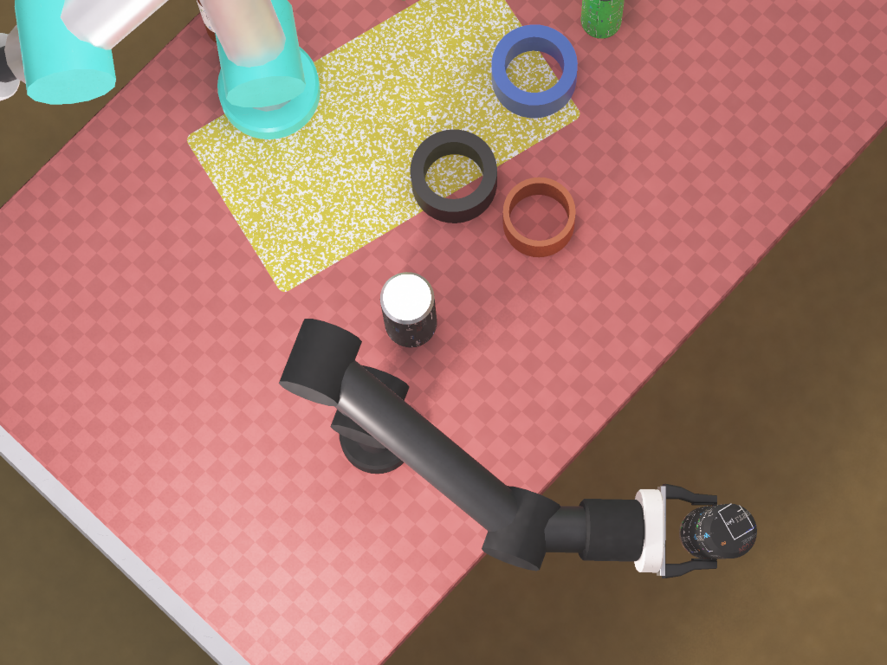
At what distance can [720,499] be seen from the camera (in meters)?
3.573

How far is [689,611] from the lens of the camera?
3531 mm

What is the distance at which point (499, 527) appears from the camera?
266.7cm

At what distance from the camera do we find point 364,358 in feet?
9.689

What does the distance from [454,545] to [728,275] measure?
1.599 ft

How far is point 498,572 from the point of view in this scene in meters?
3.553

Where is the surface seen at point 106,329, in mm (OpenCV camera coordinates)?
(-426, -4, 2971)

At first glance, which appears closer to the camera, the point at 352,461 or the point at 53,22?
the point at 53,22

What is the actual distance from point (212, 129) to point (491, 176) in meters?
0.373

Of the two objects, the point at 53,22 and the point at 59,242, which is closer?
the point at 53,22

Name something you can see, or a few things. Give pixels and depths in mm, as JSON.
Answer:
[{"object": "jar", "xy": [718, 532], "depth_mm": 2656}]

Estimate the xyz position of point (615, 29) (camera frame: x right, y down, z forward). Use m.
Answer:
(0.222, -0.393, 3.035)

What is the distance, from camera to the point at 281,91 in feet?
9.515

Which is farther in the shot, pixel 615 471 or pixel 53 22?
pixel 615 471

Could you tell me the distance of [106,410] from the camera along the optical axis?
2.945 metres

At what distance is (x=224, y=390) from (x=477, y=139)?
1.477ft

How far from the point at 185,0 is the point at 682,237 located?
116.9 centimetres

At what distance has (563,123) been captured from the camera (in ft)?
9.927
